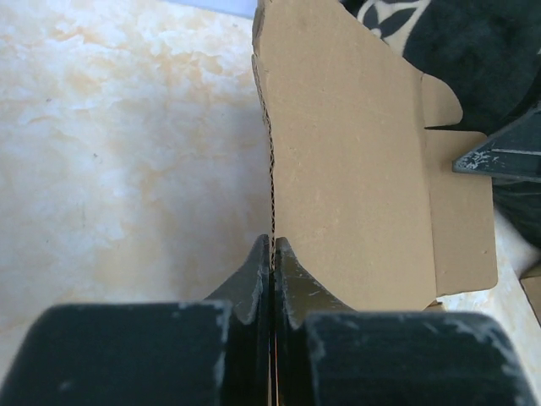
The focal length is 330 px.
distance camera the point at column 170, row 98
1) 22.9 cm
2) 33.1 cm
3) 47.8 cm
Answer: 2
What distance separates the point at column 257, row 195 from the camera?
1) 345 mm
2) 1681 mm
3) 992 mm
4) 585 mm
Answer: 1
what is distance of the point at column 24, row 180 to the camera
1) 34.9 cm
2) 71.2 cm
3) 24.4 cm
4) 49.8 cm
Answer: 3
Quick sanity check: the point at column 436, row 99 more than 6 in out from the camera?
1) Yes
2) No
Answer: 1
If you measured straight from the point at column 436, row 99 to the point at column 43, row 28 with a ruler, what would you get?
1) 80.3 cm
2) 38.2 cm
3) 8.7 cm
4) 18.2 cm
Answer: 2
